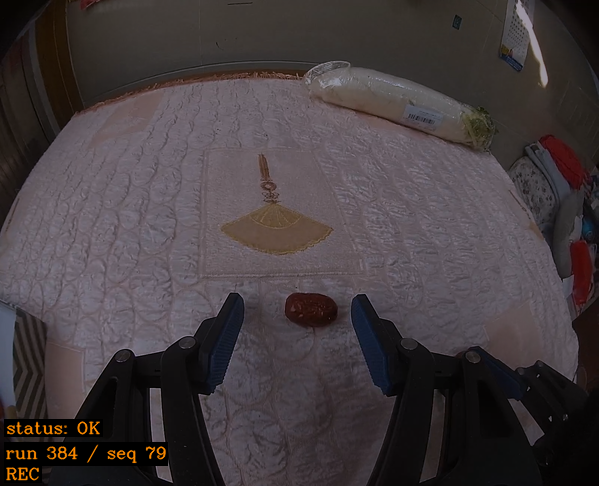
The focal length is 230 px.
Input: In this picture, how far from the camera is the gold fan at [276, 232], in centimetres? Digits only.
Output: 15.9
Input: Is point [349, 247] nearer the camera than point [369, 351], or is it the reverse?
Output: point [369, 351]
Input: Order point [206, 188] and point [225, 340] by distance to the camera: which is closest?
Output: point [225, 340]
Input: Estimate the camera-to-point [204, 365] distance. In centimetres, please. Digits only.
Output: 6.7
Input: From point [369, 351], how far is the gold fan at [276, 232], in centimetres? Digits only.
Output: 10.1
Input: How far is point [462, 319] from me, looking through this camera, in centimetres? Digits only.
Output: 13.6
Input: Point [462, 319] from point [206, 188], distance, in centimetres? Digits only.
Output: 22.7
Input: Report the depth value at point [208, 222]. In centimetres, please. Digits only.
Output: 15.6
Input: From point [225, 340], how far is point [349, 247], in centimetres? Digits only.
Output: 10.5
